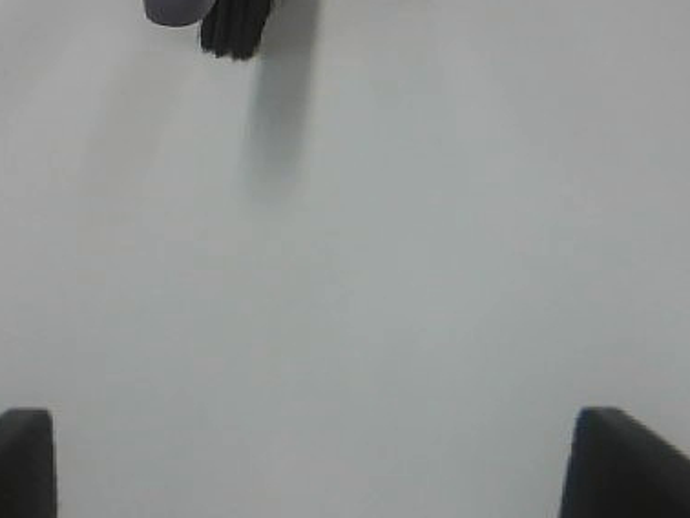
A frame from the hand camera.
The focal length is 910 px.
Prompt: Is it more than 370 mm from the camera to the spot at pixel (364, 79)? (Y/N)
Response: Y.

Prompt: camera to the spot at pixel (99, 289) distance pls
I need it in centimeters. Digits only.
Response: 42.0

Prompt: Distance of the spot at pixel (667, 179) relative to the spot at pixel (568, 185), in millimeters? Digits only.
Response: 53

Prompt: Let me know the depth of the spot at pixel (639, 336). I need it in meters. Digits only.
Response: 0.422

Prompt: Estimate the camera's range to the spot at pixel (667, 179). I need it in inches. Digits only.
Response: 19.2

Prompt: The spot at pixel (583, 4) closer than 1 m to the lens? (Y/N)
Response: Y.

